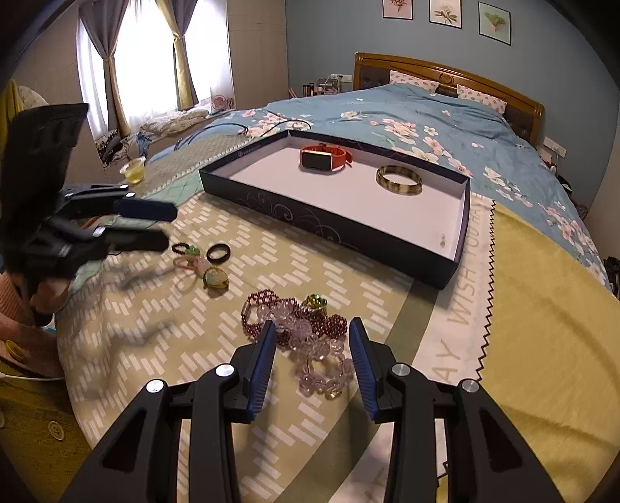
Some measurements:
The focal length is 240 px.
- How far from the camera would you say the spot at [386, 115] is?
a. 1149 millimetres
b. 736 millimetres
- b
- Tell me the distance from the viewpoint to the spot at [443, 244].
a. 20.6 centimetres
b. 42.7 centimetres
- a
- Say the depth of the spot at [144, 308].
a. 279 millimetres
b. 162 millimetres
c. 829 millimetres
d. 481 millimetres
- b
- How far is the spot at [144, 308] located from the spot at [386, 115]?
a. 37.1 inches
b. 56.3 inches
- a
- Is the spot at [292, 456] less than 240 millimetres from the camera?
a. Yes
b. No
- a
